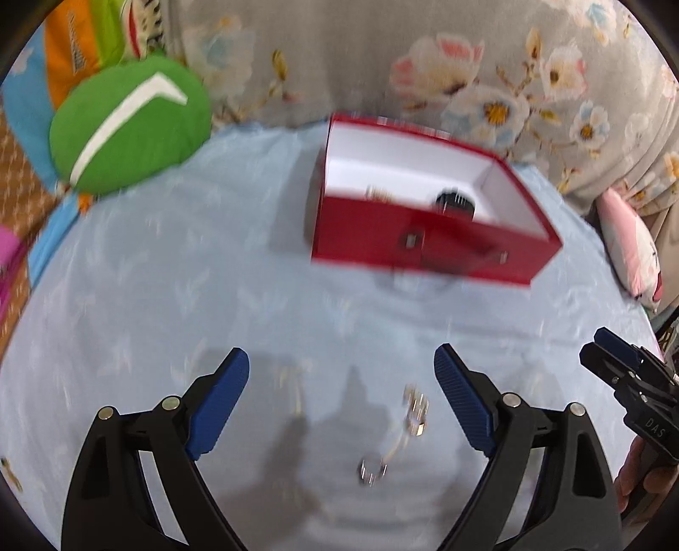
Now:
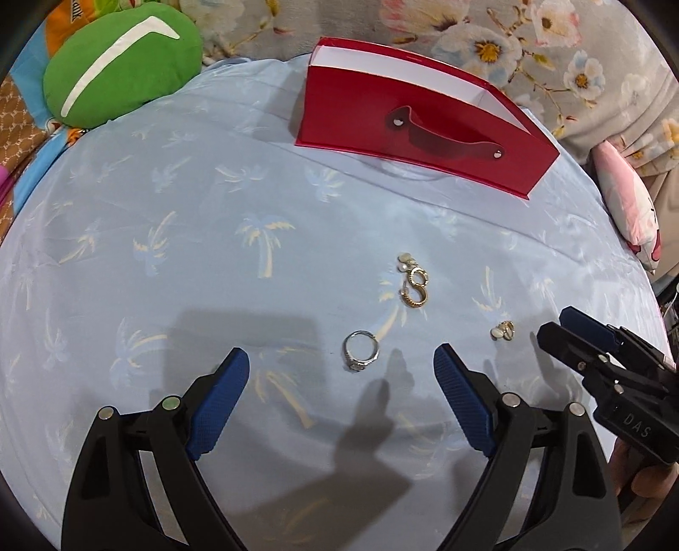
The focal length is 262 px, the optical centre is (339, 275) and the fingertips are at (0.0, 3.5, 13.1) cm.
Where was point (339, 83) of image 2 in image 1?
[354, 211]
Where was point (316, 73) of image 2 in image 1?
[331, 201]
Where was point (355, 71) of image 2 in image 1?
[369, 201]
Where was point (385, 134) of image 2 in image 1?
[397, 251]
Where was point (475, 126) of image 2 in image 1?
[484, 238]
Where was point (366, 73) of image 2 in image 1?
[379, 202]
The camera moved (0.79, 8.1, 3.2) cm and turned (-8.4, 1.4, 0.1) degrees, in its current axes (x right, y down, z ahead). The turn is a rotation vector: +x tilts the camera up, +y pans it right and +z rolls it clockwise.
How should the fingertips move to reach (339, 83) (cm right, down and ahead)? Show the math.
Match in image 1: (354, 211)
Lens distortion: too large to triangulate
Depth by eye ~ 19.4 cm
Right of the camera ~ 0.0 cm
Down from the camera ~ -17.7 cm
Offset = (right, down, depth) - fingertips = (0.0, -17.7, 19.4) - (0.0, 3.5, 13.1) = (0.0, -21.2, 6.3) cm
Would the fingertips close on that exact spot? no
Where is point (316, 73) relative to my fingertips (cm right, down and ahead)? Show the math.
Match in image 1: (331, 201)
Lens distortion: too large to triangulate
Depth by eye ~ 18.5 cm
Right of the camera ~ -2.1 cm
Down from the camera ~ -18.3 cm
Offset = (right, down, depth) - fingertips = (-2.1, -18.3, 18.5) - (0.0, 3.5, 13.1) = (-2.1, -21.8, 5.4) cm
Would the fingertips close on that exact spot? no
